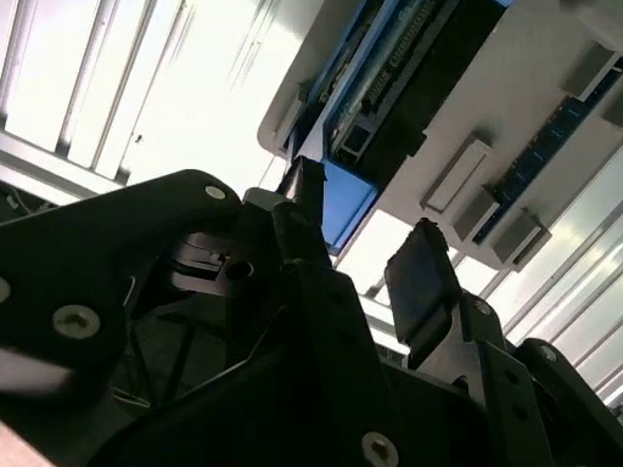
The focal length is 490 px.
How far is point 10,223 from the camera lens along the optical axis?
75 mm

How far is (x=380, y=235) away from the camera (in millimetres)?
351

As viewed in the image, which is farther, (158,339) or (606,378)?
(158,339)

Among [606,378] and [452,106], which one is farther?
[606,378]

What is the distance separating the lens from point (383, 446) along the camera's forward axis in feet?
0.211

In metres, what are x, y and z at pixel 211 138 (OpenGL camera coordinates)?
(-0.065, 0.062, -0.318)

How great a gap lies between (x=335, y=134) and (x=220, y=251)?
7.6cm

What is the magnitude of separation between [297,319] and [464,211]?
0.270m

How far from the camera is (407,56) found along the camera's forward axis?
0.144 meters

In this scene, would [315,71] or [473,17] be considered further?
[315,71]

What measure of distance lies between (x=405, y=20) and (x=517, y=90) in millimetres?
175

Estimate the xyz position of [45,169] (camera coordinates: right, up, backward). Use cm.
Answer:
(-17.7, 4.3, -32.8)

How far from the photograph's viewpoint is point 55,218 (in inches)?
3.14

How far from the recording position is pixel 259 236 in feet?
0.355

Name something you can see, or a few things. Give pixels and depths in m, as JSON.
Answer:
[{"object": "holder", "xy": [527, 114], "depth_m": 0.299}]

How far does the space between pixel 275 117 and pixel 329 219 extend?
15.7cm

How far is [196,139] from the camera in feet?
1.045

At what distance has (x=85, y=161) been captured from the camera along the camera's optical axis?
32.5cm
